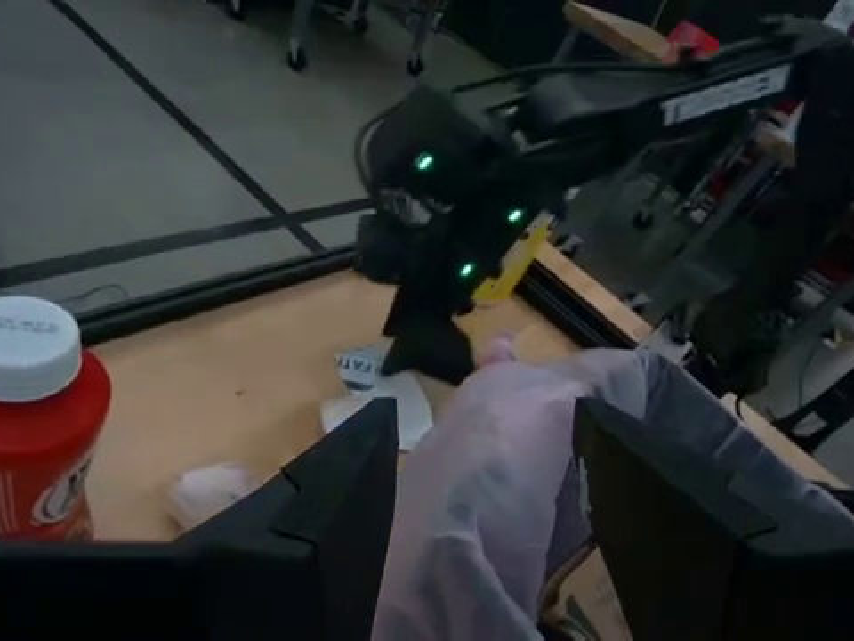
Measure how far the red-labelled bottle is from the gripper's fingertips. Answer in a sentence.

It measures 199 millimeters.

